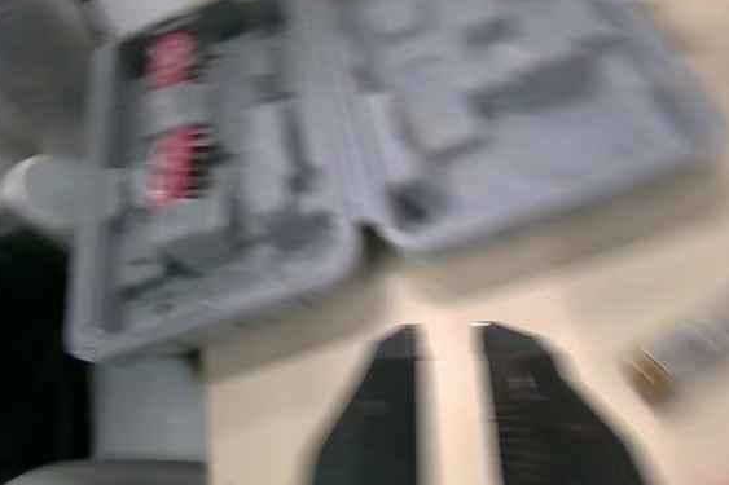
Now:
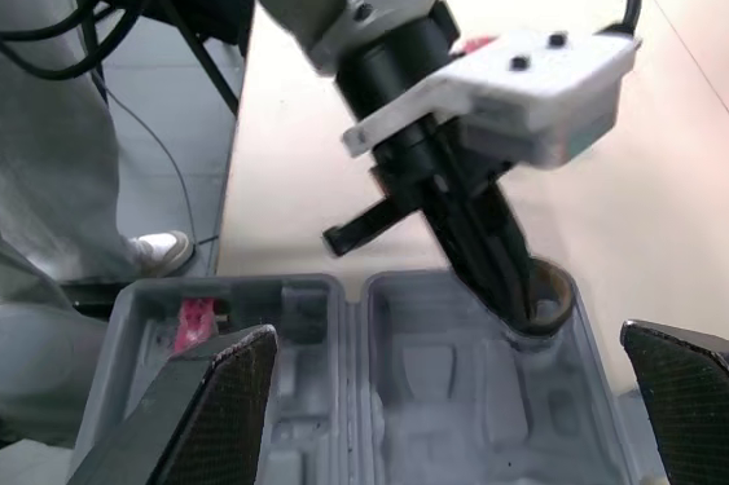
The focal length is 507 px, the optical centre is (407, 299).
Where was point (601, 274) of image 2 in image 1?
out of view
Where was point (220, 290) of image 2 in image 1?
[184, 18]
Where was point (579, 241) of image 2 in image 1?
out of view
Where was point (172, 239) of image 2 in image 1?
hidden
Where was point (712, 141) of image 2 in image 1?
out of view
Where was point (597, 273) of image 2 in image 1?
out of view
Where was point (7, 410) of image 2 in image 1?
[65, 232]
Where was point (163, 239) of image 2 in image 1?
hidden
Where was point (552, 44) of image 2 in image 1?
out of view
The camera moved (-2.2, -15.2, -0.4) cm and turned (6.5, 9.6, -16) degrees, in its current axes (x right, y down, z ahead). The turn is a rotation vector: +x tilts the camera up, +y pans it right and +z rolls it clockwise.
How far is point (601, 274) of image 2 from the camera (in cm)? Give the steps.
In image 1: out of view, so can't triangulate
Depth by eye ≈ 30.8 cm
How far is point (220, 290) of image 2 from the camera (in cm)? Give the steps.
In image 1: (184, 18)
Lens distortion: small
Without the rotation = (184, 18) rotated by (-6.5, -9.6, 16) degrees = (176, 9)
Shift in y = 9 − 290 = -281 px
Pixels from centre = 9 − 299 = -290 px
Depth = (focal length × move down − pixels from centre × move ahead) / shift = (507 × (-15.2) − (-290) × (-0.4)) / (-281) = (-7706.4 − 116) / (-281) = -7822.4 / (-281) = 27.8 cm
